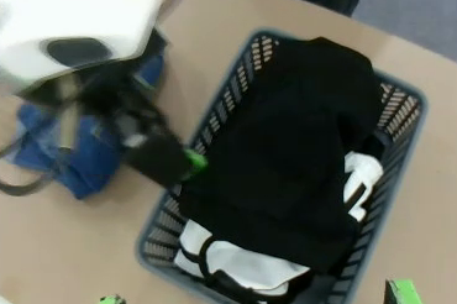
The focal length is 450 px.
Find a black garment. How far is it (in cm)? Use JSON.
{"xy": [268, 193], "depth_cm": 40.6}
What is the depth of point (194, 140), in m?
0.473
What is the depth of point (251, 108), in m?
0.448
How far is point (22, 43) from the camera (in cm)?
16.2
